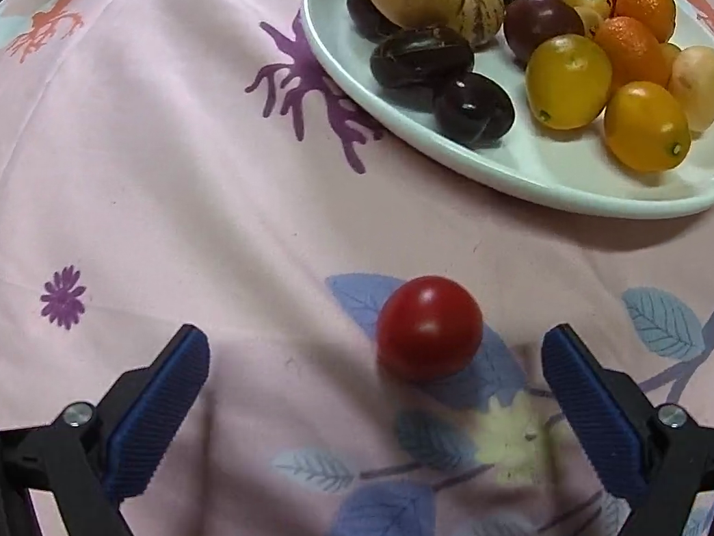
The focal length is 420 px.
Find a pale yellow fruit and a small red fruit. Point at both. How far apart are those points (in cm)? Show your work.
Pale yellow fruit: at (699, 77), depth ≈ 15.0 cm
Small red fruit: at (429, 334), depth ≈ 10.7 cm
Gap across the image ≈ 17.1 cm
Depth gap = 15.0 − 10.7 = 4.3 cm
Total distance = √(gap across the image² + depth gap²) = √(17.1² + 4.3²) = 17.6 cm
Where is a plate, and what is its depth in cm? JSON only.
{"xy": [562, 170], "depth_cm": 16.0}
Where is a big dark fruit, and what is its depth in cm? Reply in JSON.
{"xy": [429, 56], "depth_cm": 15.2}
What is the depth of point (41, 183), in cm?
16.2
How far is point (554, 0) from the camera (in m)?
0.170
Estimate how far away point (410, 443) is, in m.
0.110
